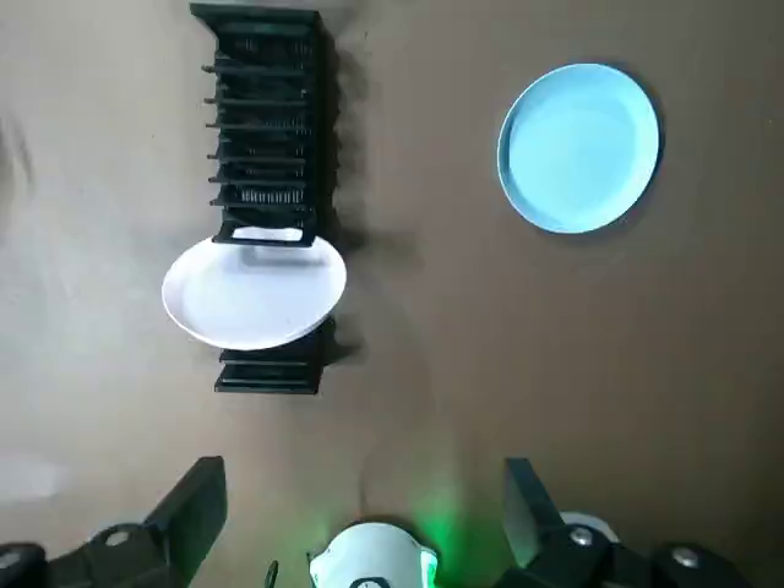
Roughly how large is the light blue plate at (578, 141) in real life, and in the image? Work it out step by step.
Physical size ≈ 18.5 cm
Edges: (578, 64), (578, 232)
Apparent size = 232 - 64 = 168 px
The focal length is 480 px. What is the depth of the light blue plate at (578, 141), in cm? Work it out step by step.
Distance = focal length × physical size / apparent size = 480 × 18.5 / 168 = 52.9 cm
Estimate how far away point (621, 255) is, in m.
0.590
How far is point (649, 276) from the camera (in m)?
0.598
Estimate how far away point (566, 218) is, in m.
0.569
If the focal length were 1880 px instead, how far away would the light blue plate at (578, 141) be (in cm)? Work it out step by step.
Distance = focal length × physical size / apparent size = 1880 × 18.5 / 168 = 207.0 cm
